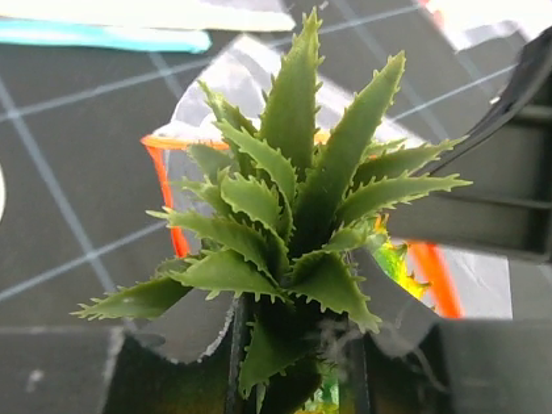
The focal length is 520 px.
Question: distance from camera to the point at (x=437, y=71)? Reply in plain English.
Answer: The distance between the lens and the point at (x=437, y=71) is 50.6 cm.

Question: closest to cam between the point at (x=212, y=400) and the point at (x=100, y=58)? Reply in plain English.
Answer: When the point at (x=212, y=400) and the point at (x=100, y=58) are compared by distance to the camera, the closer is the point at (x=212, y=400).

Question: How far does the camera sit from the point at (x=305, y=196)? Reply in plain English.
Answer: From the viewpoint of this photo, the point at (x=305, y=196) is 10.9 cm away.

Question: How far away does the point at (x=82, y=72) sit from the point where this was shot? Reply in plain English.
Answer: The point at (x=82, y=72) has a depth from the camera of 36.7 cm.

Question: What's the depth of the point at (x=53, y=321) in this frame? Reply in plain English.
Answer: In camera coordinates, the point at (x=53, y=321) has a depth of 29.1 cm.

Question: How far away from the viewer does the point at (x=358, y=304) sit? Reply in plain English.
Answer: Relative to the camera, the point at (x=358, y=304) sits at a depth of 9.1 cm.

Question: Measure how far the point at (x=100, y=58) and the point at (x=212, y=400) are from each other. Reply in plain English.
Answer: From the point at (x=100, y=58) to the point at (x=212, y=400) it is 36.0 cm.

